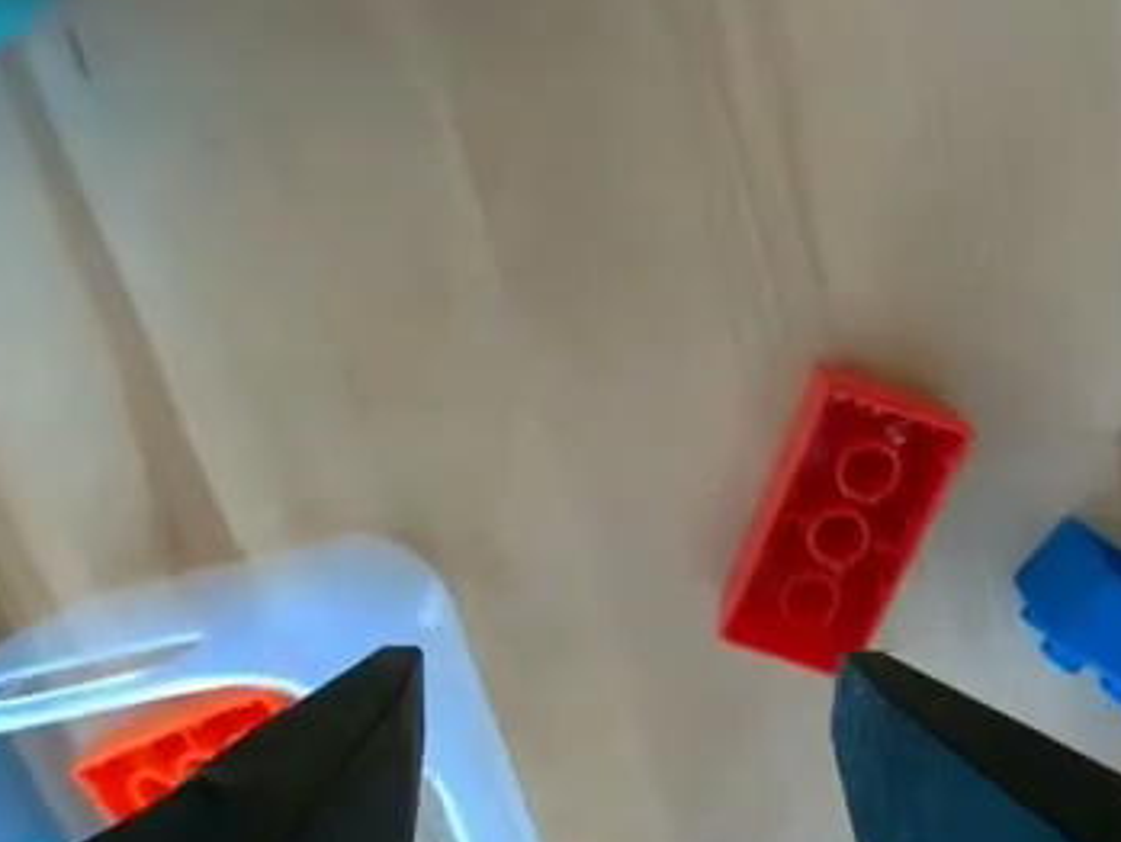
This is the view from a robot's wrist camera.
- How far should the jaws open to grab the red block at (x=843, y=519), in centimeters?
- 3.5 cm wide.
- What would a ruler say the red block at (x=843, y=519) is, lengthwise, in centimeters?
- 6.5 cm end to end.
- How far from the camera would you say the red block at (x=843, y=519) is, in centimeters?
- Depth: 22.3 cm.
